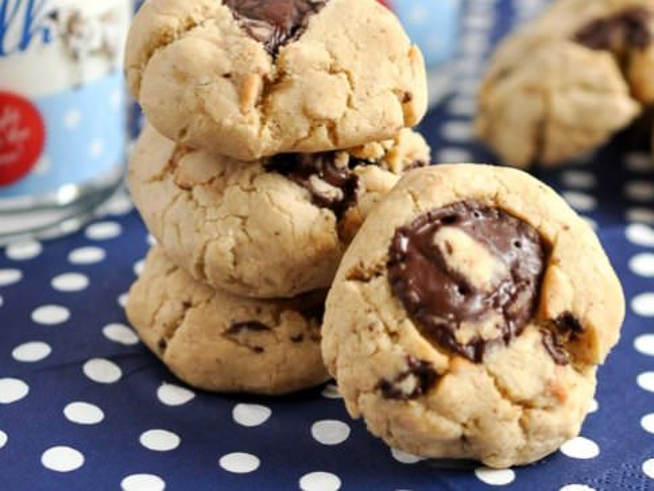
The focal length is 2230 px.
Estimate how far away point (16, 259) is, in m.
0.555
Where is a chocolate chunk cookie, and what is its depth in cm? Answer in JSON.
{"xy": [262, 208], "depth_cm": 47.5}
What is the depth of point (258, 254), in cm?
47.5
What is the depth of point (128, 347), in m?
0.515
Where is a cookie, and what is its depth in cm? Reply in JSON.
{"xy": [471, 316], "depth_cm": 45.8}
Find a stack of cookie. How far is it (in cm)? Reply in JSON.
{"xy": [259, 163], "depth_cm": 48.3}
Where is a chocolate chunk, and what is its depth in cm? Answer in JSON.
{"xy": [453, 289], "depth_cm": 45.9}
